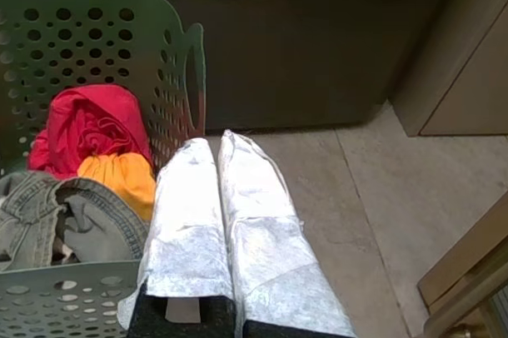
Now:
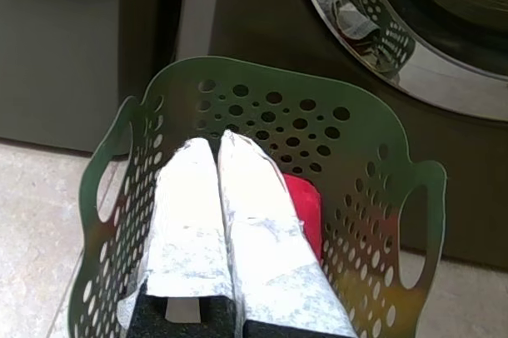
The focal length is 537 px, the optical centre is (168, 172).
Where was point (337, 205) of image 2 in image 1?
[151, 100]
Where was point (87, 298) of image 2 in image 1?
out of view
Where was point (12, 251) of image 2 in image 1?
out of view
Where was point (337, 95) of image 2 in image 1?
out of view
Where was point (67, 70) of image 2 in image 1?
out of view
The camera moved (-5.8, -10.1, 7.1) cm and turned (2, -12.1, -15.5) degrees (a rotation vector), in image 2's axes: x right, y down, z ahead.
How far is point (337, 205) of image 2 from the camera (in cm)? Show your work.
Match in image 1: (151, 100)
Lens distortion: small
With the camera's turn undone = (151, 100) rotated by (-2, 12.1, 15.5) degrees = (282, 131)
Disparity in y = 131 - 205 = -74 px
Pixels from centre = 131 - 172 = -41 px
Depth = (focal length · move down - pixels from centre · move ahead) / disparity = (537 · (-10.1) - (-41) · 7.1) / (-74) = (-5423.7 - (-291.1)) / (-74) = -5132.6 / (-74) = 69.4 cm
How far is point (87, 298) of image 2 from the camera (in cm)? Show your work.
Match in image 1: out of view, so can't triangulate
Estimated depth ≈ 48.2 cm
